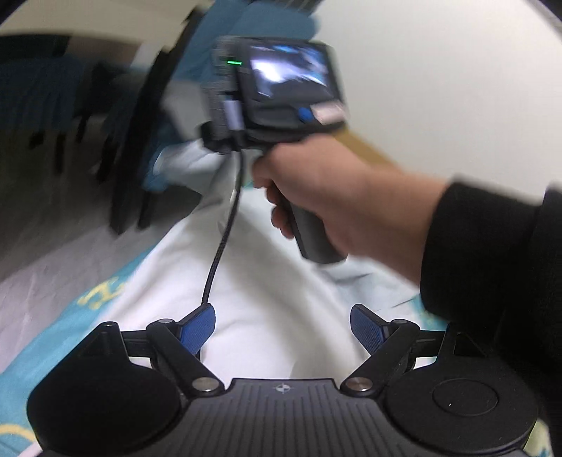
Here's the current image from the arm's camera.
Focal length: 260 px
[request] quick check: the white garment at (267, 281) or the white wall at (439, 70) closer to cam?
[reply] The white garment
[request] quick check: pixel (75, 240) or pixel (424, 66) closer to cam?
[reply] Pixel (75, 240)
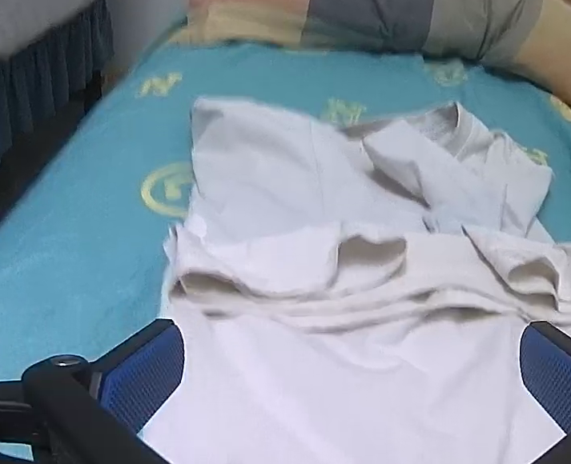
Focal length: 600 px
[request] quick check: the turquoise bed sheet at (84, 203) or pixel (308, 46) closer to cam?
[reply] The turquoise bed sheet at (84, 203)
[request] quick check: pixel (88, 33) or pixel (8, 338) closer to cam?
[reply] Pixel (8, 338)
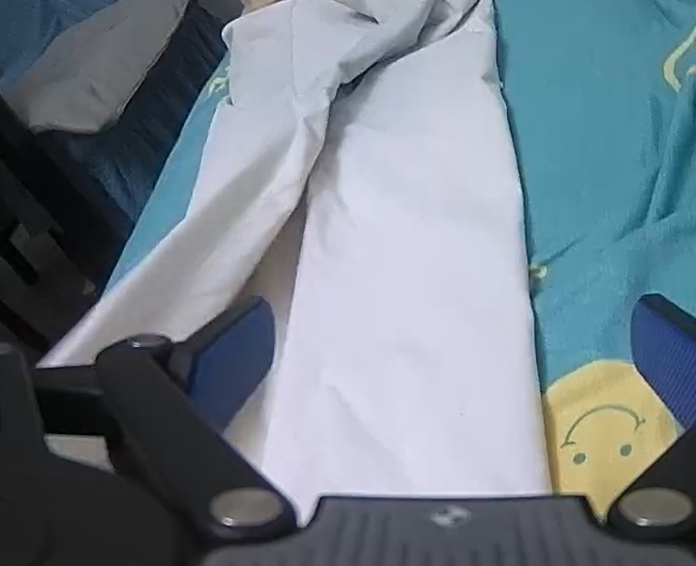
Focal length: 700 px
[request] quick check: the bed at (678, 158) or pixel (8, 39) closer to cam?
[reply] The bed at (678, 158)
